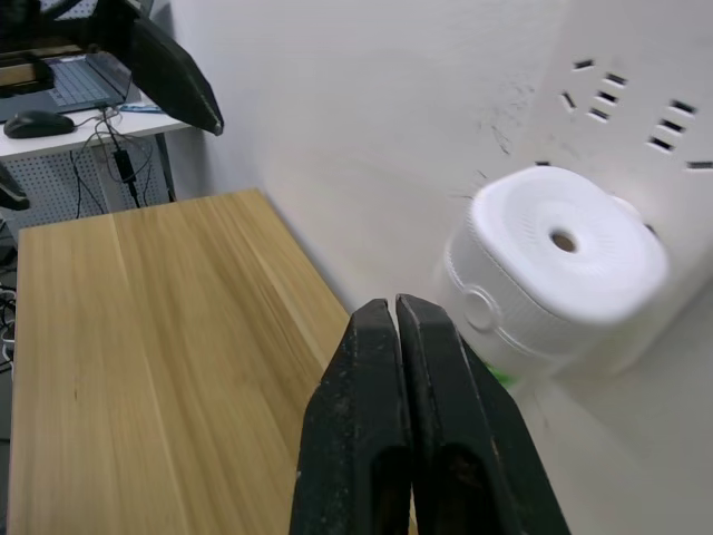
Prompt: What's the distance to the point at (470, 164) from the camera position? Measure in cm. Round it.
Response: 25 centimeters

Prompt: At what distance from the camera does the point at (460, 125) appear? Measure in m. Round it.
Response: 0.24 meters

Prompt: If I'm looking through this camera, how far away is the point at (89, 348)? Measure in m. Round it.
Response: 0.41 meters

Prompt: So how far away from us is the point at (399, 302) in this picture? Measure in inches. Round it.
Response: 4 inches

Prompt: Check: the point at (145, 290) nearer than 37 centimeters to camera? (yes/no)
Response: No

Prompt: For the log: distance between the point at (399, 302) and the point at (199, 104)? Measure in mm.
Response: 145 millimeters

